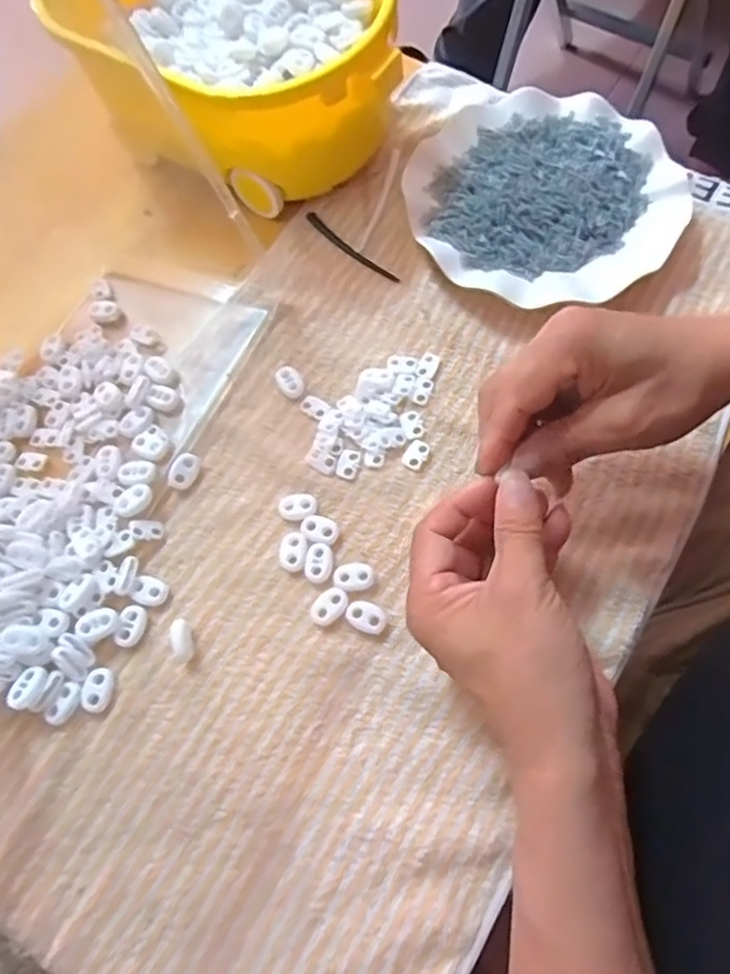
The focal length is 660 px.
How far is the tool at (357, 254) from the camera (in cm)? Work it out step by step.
Edge pixels: (305, 214), (394, 283)
Real size across the line of sight ≈ 7.8 cm
Size in pixels = √((394 − 305)² + (283 − 214)²) = 113 px
Distance from the camera = focal length × real size ÷ size in pixels = 660 × 7.8 ÷ 113 = 45.6 cm
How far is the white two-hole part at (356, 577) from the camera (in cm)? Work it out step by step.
Edge pixels: (332, 577), (375, 577)
Real size across the line of sight ≈ 2.4 cm
Size in pixels = 375 − 332 = 43 px
Distance from the camera = focal length × real size ÷ size in pixels = 660 × 2.4 ÷ 43 = 36.8 cm
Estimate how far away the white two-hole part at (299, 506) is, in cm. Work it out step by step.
Edge pixels: (277, 507), (317, 507)
Real size across the line of sight ≈ 2.4 cm
Size in pixels = 317 − 277 = 40 px
Distance from the camera = focal length × real size ÷ size in pixels = 660 × 2.4 ÷ 40 = 39.6 cm
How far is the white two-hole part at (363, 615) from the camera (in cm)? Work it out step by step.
Edge pixels: (347, 607), (387, 627)
Real size across the line of sight ≈ 2.4 cm
Size in pixels = √((387 − 347)² + (627 − 607)²) = 45 px
Distance from the camera = focal length × real size ÷ size in pixels = 660 × 2.4 ÷ 45 = 35.2 cm
